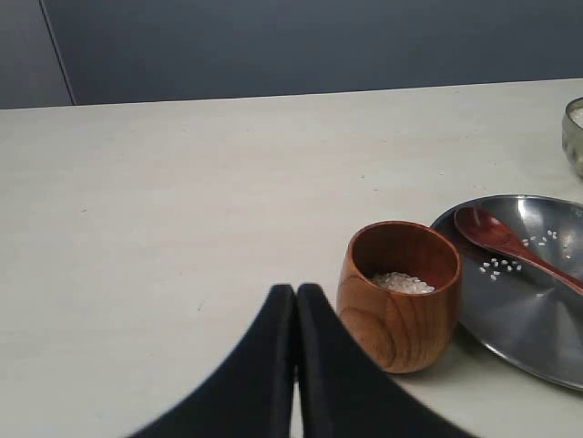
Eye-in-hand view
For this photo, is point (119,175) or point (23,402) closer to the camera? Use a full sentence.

Of point (119,175) and point (23,402), the lower depth value goes to point (23,402).

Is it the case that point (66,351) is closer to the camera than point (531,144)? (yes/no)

Yes

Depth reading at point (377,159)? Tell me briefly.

Along the camera's viewing axis, point (377,159) is 52 centimeters out.

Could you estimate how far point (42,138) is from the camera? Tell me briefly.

The distance from the camera to point (42,138) is 57 centimeters.

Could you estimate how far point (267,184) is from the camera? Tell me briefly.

By my estimate, point (267,184) is 48 centimeters from the camera.

